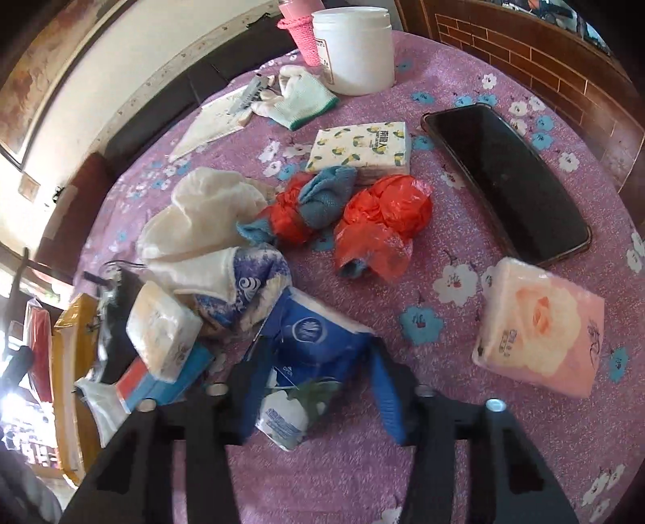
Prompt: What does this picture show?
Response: A black two-fingered gripper reaches over a table with a purple floral cloth that holds a phone, wrapped packs, cloths, crumpled plastic bags and a white tub.

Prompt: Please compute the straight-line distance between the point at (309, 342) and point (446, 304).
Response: 7.4 cm.

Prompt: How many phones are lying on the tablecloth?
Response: There is one phone on the tablecloth.

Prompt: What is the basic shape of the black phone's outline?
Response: Rectangular

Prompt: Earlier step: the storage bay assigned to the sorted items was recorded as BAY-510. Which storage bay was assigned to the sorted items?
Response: The sorted items were assigned to BAY-510.

